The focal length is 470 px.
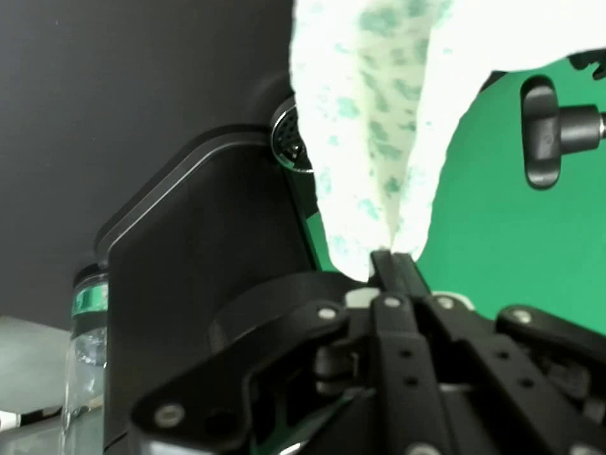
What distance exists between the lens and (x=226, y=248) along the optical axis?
1.307 ft

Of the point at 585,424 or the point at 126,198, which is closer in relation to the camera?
the point at 585,424

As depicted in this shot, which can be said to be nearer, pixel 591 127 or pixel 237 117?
pixel 591 127

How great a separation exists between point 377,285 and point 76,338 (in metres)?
0.469

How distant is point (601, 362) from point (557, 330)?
1.3cm

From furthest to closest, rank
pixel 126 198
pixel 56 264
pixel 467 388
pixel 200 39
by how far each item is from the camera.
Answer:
pixel 56 264 → pixel 126 198 → pixel 200 39 → pixel 467 388

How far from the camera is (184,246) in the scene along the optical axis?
43.3 cm

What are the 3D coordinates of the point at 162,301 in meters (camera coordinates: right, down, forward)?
(-0.126, 0.066, 0.423)

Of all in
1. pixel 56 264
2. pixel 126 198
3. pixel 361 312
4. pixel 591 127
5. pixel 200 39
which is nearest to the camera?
pixel 361 312

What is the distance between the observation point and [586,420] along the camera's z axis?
76 mm

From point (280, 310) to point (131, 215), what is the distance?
252 millimetres

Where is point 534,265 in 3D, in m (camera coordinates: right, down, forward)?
(0.264, 0.043, 0.531)

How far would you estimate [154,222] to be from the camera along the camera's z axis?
1.584 feet

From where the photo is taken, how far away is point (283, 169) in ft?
1.532

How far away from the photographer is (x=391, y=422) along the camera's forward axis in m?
0.075

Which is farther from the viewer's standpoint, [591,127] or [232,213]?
[232,213]

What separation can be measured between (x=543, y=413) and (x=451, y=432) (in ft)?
0.056

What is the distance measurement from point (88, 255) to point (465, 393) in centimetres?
52.6

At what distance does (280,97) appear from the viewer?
45.3 centimetres

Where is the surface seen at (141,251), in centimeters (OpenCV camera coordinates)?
(-16.4, 2.4, 47.6)

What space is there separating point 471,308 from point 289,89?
14.20 inches

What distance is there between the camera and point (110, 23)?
1.204 ft

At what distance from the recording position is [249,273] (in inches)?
14.67
